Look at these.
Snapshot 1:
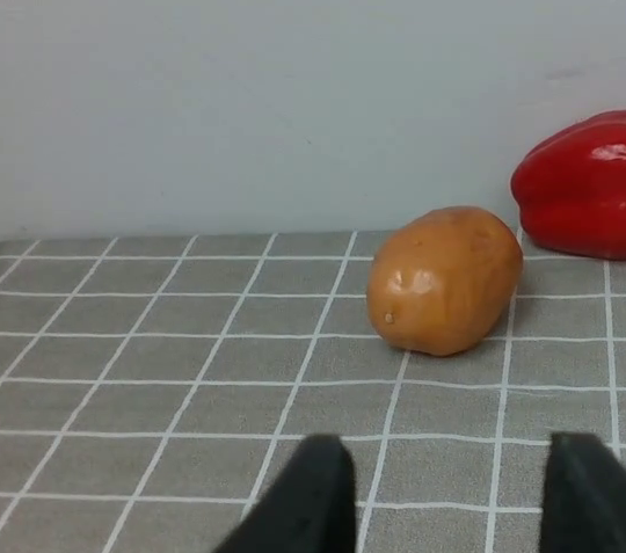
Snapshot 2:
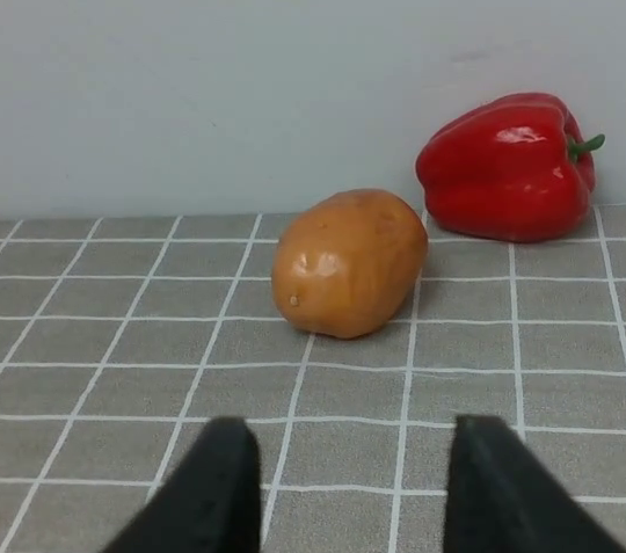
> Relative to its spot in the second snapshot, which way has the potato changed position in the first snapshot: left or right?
Right
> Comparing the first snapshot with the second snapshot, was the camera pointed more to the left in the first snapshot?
Yes
